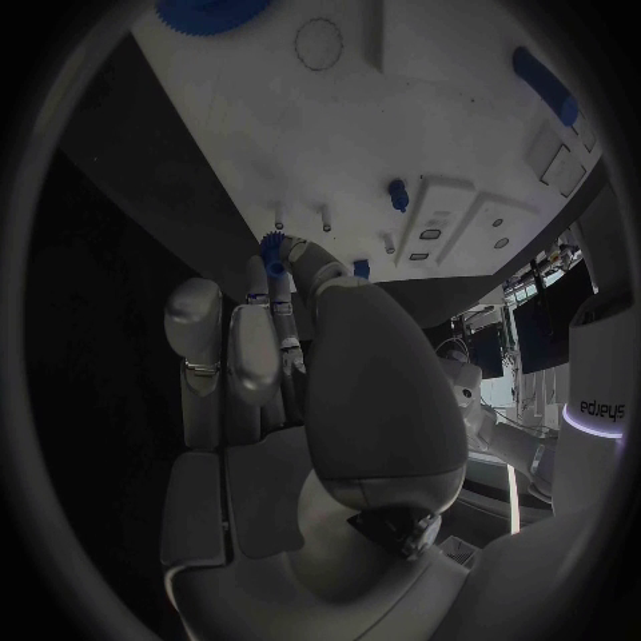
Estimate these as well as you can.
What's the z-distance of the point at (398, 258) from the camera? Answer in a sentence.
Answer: The camera is 20.4 cm from the point at (398, 258).
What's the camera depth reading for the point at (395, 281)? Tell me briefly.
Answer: 27.5 cm, roughly.
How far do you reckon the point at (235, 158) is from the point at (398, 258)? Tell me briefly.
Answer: About 19.2 cm, straight-line.
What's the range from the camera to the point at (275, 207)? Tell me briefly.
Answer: Looks like 14.0 cm.
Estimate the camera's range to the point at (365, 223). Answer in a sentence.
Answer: The point at (365, 223) sits about 16.3 cm away.
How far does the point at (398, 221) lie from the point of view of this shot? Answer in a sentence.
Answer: The camera is 15.7 cm from the point at (398, 221).
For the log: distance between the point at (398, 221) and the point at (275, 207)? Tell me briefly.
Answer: Best guess: 11.7 cm.
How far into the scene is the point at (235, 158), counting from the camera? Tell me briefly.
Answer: Somewhere near 9.6 cm.
